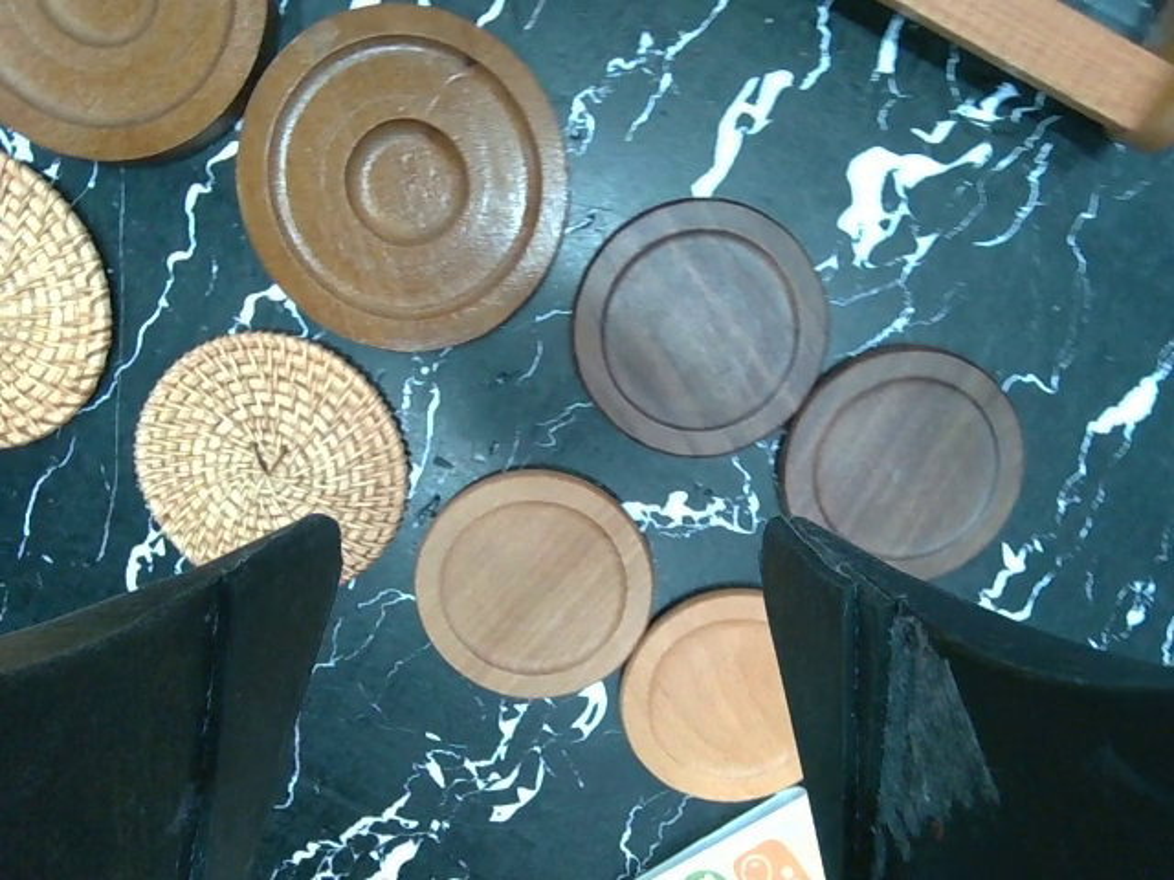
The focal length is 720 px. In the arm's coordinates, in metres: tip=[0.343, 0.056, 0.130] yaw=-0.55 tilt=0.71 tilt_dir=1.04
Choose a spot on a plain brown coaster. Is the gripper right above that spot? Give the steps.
Plain brown coaster: pixel (903, 457)
Where the gripper would land: (563, 439)
Offset right in the image ≈ 0.123 m
Offset up in the image ≈ -0.006 m
Image right, in the arm's axes = (cos(yaw), sin(yaw)) = (cos(-0.55), sin(-0.55)) = (0.853, -0.523)
Image up, in the arm's axes = (-sin(yaw), cos(yaw)) = (0.523, 0.853)
Move = offset right × image right + offset up × image up = 0.123 × (0.853, -0.523) + (-0.006) × (0.523, 0.853) = (0.102, -0.069) m
Goal = tip + move = (0.343, 0.056) + (0.102, -0.069) = (0.445, -0.013) m
Length of the move = √(0.102² + (-0.069)²) = 0.123 m
Lined up (within 0.02 m)? 0.123 ≥ 0.02, so no
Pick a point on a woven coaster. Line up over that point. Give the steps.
Woven coaster: pixel (263, 435)
Where the gripper would land: (563, 439)
Offset right in the image ≈ -0.108 m
Offset up in the image ≈ 0.002 m
Image right, in the arm's axes = (cos(yaw), sin(yaw)) = (cos(-0.55), sin(-0.55)) = (0.853, -0.523)
Image up, in the arm's axes = (-sin(yaw), cos(yaw)) = (0.523, 0.853)
Move = offset right × image right + offset up × image up = -0.108 × (0.853, -0.523) + 0.002 × (0.523, 0.853) = (-0.091, 0.058) m
Goal = tip + move = (0.343, 0.056) + (-0.091, 0.058) = (0.252, 0.114) m
Length of the move = √((-0.091)² + 0.058²) = 0.108 m
Lined up already (within 0.02 m)? 0.108 ≥ 0.02, so no
